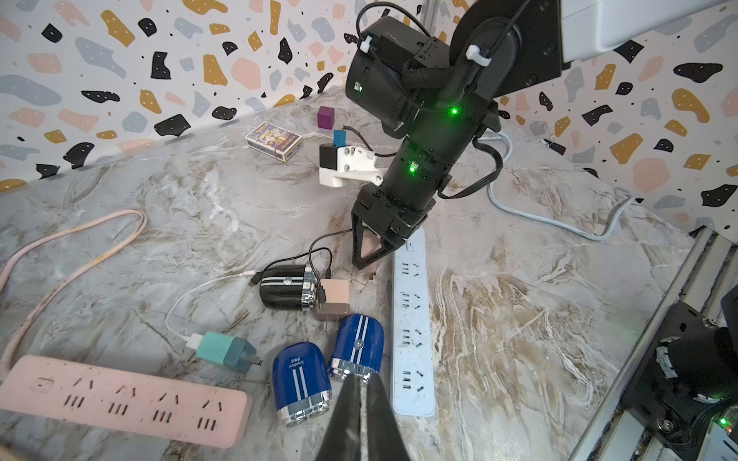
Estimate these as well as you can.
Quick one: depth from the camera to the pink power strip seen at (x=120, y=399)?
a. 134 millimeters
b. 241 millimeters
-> b. 241 millimeters
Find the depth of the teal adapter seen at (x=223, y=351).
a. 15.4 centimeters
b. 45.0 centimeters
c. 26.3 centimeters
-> c. 26.3 centimeters
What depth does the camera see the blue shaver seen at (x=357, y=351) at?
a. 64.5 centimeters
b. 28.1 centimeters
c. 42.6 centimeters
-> b. 28.1 centimeters
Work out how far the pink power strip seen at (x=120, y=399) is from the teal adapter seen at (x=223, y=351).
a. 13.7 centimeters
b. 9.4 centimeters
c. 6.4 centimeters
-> b. 9.4 centimeters
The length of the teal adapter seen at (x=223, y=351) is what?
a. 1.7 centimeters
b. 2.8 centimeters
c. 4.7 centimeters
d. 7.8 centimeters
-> d. 7.8 centimeters
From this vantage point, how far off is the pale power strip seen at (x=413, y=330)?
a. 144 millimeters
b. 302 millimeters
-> b. 302 millimeters
